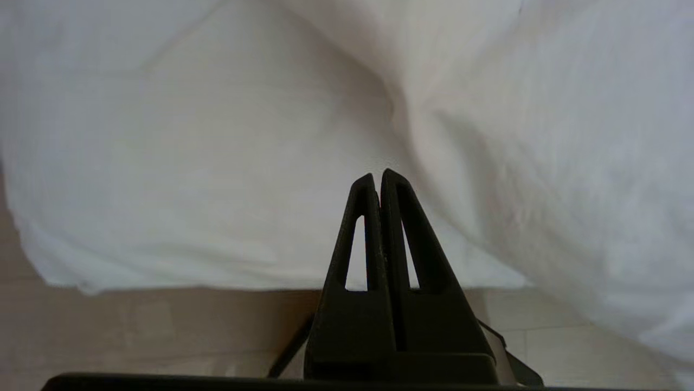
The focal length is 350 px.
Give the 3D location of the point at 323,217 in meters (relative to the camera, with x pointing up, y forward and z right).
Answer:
(-0.013, 0.258, -0.018)

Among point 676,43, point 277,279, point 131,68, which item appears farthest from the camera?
point 277,279

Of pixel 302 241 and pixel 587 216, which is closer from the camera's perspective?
pixel 587 216

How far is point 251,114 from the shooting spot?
9.36 inches

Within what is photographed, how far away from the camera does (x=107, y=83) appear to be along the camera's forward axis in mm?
225

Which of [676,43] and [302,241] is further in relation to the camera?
[302,241]

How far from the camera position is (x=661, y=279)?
8.03 inches

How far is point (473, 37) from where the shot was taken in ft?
0.550

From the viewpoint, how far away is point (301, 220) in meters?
0.256

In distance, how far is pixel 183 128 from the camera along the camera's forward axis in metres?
0.233

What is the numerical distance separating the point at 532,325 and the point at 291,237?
0.859m

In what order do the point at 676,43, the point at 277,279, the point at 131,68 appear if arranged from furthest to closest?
1. the point at 277,279
2. the point at 131,68
3. the point at 676,43

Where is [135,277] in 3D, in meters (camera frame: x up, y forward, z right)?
(-0.057, 0.256, -0.155)

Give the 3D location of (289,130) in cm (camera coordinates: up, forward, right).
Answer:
(4.8, 24.2, -4.0)

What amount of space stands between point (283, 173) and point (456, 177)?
11.6 cm

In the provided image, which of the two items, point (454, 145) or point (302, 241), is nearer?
point (454, 145)

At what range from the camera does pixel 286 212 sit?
0.829 feet

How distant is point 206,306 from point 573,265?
79.0 centimetres

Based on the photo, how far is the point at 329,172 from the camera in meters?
0.250

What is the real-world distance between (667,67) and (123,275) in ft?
1.139

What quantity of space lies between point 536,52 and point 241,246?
21.8 centimetres

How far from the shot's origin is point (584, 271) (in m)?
0.209

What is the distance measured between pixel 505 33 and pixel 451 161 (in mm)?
66
